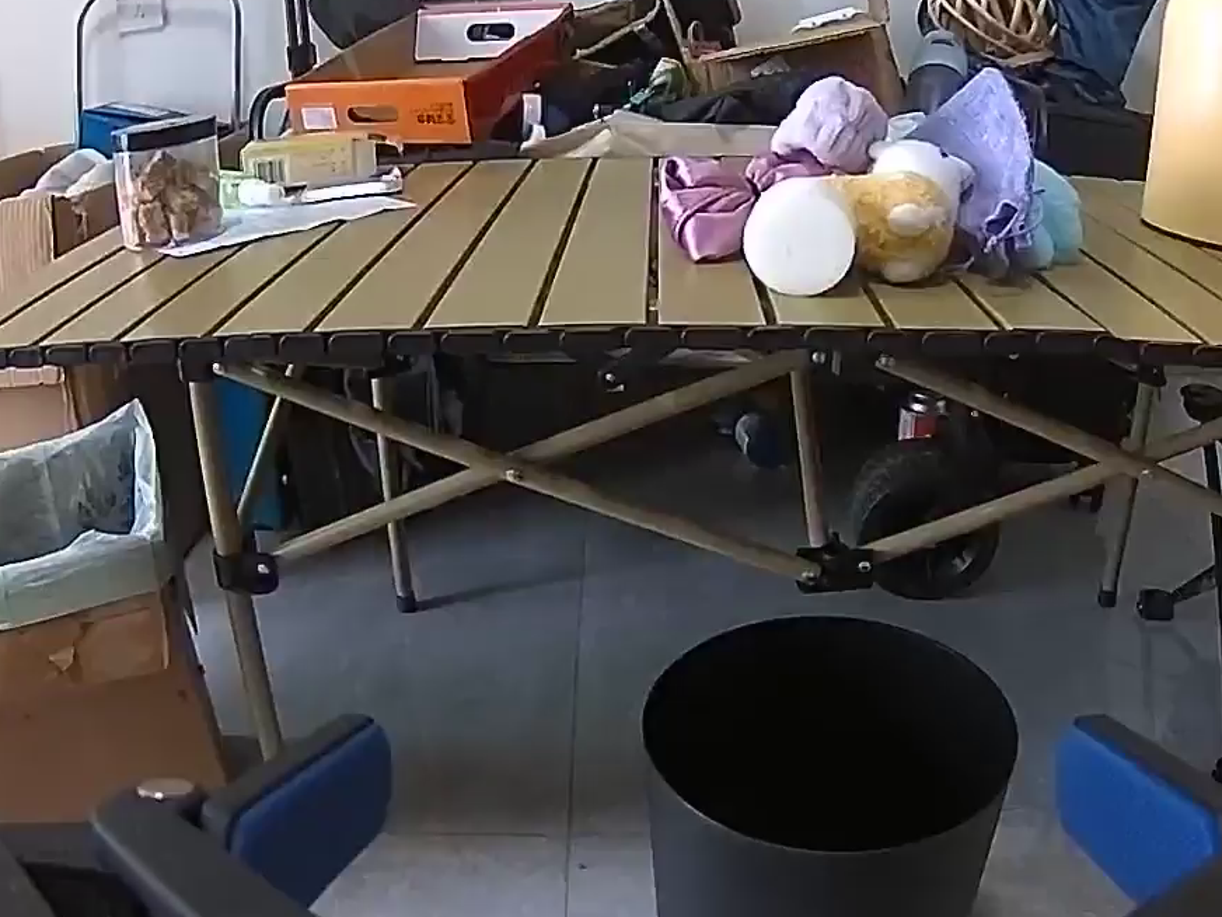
> In standard image coordinates, is the x value of the black round bin near (828, 808) greater than half the image width?
yes
> After flipping this image so top swaps with bottom, is the white cylinder near (800, 240) on the right or left?
right
